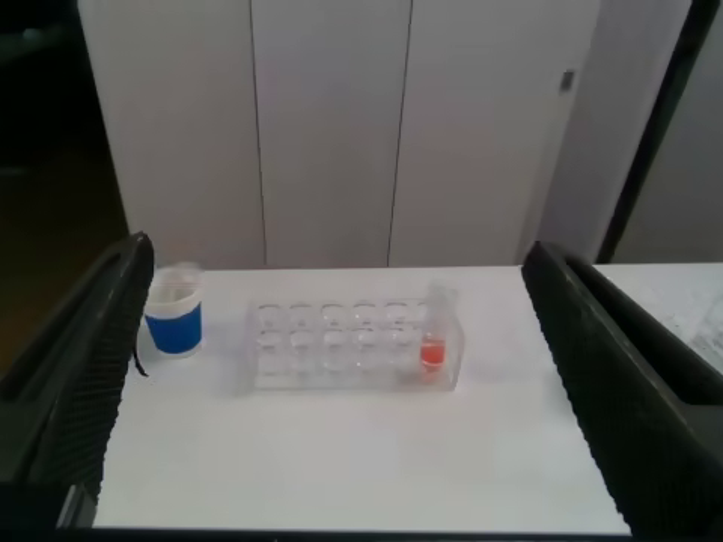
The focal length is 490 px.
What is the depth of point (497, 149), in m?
1.177
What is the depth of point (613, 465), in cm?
8.8
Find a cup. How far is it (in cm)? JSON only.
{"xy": [172, 309], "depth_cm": 54.8}
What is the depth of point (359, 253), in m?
1.580
